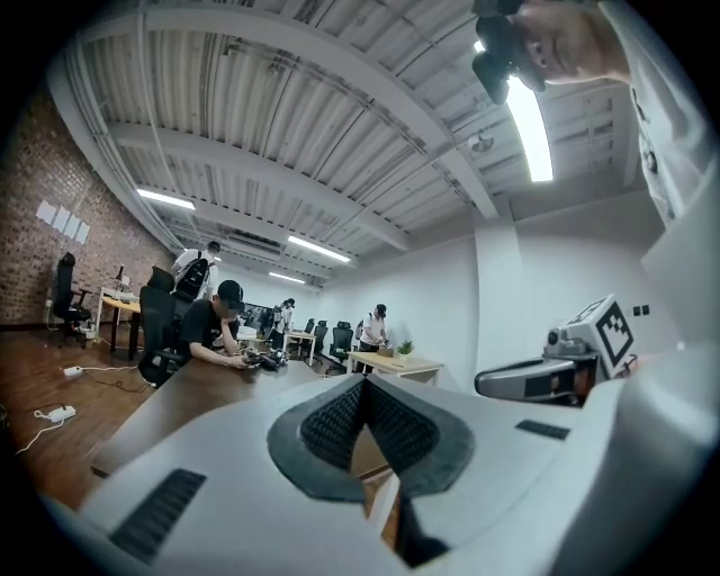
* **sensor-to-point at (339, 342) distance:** 3.85 m.
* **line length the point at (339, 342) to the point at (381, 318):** 1.40 m.
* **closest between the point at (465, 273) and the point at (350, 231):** The point at (465, 273).
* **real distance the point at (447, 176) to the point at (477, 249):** 1.00 m.
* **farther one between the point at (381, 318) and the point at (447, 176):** The point at (381, 318).
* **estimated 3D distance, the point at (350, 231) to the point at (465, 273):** 2.25 m.
